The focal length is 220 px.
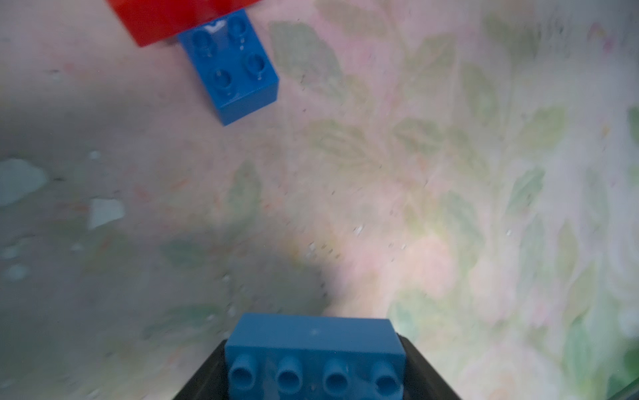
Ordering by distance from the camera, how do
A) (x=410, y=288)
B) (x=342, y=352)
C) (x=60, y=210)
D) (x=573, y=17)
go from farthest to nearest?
(x=573, y=17) > (x=410, y=288) > (x=60, y=210) > (x=342, y=352)

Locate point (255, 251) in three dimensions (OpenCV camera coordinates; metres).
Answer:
(-0.029, 0.018, 0.116)

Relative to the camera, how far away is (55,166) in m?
0.098

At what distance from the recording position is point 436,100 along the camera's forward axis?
13.9 centimetres

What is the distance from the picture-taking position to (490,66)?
5.82 inches

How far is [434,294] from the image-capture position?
0.139 metres

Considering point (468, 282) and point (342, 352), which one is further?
point (468, 282)

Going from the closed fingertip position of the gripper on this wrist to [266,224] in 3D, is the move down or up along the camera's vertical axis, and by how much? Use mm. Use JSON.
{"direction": "up", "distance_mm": 45}

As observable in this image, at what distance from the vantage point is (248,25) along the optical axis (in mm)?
95

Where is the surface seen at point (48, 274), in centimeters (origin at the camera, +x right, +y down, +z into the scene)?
(-11.5, 2.4, 9.7)

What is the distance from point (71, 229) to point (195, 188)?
2.10 inches

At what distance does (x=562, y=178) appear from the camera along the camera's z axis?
16.3cm

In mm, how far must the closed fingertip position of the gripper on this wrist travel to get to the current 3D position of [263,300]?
34

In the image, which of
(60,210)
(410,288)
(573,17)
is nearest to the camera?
(60,210)

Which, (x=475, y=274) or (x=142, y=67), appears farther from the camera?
(x=475, y=274)

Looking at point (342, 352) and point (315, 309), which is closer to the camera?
point (342, 352)

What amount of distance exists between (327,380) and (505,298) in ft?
0.494

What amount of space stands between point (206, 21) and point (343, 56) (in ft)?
0.229

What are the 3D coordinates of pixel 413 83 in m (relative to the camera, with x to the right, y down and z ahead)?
(0.061, -0.074, 0.136)

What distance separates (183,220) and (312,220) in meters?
0.064

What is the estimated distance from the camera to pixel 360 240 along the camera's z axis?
12.8 centimetres

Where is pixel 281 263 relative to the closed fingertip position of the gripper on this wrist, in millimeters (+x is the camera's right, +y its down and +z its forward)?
(-17, -26, 23)

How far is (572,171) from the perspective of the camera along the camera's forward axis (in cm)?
16.4

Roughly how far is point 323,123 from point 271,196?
47 millimetres

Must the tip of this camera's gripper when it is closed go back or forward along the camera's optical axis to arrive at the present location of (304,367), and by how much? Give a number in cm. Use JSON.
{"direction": "back", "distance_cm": 2.2}

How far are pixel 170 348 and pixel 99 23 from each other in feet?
0.469

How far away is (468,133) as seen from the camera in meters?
0.144
